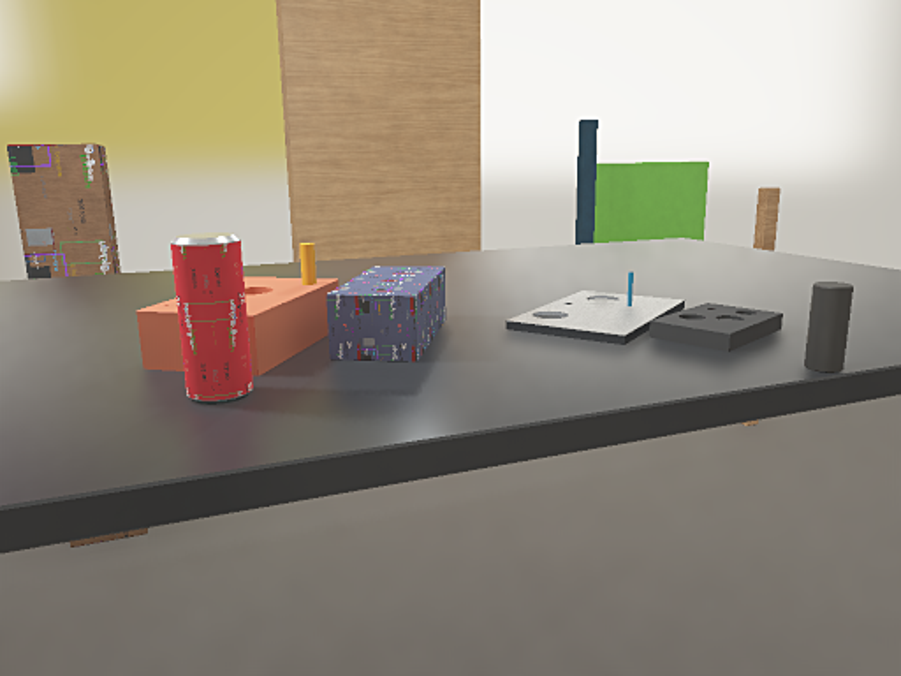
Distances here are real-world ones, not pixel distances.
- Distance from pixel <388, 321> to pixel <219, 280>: 179 millimeters
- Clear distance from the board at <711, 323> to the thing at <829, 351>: 72 millimeters
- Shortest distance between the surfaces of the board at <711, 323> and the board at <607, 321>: 11 millimeters
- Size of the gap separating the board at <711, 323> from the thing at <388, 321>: 232 millimeters
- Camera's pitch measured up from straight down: 76°
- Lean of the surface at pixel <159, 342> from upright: 0°
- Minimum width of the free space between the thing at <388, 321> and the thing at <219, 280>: 103 millimeters
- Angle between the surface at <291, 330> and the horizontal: 90°
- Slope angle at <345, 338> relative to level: 90°
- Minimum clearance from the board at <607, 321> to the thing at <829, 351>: 168 millimeters
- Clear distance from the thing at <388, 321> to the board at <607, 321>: 75 millimeters
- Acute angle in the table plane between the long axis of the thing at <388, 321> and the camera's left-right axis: 82°
